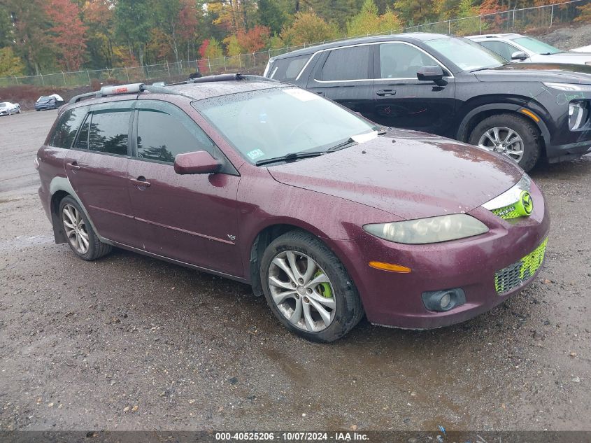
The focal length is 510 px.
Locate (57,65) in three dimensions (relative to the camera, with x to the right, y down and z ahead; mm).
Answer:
(-29527, -19309, 63312)

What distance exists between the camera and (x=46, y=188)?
547 cm

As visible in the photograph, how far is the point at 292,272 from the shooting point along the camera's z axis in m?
3.38

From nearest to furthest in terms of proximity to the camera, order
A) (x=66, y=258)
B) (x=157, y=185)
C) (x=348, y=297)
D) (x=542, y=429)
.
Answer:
(x=542, y=429), (x=348, y=297), (x=157, y=185), (x=66, y=258)

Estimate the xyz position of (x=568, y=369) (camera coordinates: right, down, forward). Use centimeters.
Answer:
(154, 83, 288)

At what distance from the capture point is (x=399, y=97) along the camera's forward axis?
6910 mm

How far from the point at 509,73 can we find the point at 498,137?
795mm

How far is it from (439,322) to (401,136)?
1.86 metres

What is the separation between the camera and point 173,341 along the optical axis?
363cm

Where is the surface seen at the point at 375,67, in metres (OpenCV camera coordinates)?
(1.13, -2.17, 7.22)

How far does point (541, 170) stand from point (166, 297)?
5146 millimetres

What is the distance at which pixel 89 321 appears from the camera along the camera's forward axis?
4.05 metres

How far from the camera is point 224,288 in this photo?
4402mm

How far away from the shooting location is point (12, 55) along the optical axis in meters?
58.6

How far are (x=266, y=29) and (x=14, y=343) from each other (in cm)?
6283

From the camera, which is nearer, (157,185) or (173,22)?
(157,185)

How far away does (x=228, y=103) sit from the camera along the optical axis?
4121 millimetres

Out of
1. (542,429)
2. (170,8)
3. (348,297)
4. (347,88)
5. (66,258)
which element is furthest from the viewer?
(170,8)

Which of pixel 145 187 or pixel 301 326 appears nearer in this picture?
pixel 301 326

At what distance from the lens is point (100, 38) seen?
221 feet

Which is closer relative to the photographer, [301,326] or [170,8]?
[301,326]

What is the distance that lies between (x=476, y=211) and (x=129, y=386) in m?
2.35

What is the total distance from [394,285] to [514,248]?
76cm
